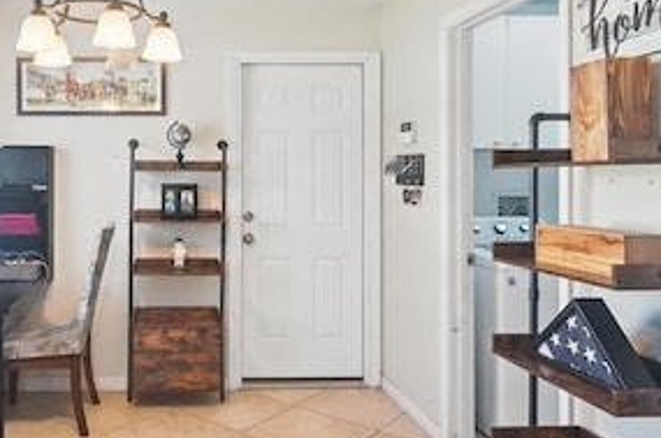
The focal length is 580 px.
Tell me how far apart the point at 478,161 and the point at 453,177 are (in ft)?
3.05

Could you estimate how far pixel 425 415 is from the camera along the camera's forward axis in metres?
3.28

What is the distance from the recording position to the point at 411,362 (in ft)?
11.2

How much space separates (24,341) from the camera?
269cm

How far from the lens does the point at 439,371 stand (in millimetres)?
3123

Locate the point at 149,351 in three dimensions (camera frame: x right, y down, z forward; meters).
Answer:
(-1.03, 0.74, 3.14)

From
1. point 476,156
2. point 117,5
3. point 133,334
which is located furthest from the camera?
point 476,156

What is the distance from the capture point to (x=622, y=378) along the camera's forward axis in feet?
5.48

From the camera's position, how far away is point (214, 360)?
10.7ft

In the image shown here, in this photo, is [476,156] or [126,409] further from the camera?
[476,156]

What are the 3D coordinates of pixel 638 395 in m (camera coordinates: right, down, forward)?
(0.66, 0.39, 1.60)

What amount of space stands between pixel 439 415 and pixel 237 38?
7.63 feet

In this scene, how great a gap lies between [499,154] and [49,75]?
8.41 feet

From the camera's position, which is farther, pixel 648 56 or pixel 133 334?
pixel 133 334

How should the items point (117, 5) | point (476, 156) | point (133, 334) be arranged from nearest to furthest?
point (117, 5), point (133, 334), point (476, 156)

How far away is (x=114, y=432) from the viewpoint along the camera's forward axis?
9.39 ft

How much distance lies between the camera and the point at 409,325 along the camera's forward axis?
11.3 ft

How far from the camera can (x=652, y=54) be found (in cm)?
181

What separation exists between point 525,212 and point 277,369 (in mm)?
1765

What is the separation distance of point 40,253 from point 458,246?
7.39 feet

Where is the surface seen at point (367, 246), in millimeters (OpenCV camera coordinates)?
(170, 157, 3761)

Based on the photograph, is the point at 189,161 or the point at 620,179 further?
the point at 189,161

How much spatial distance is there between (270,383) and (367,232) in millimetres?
1111
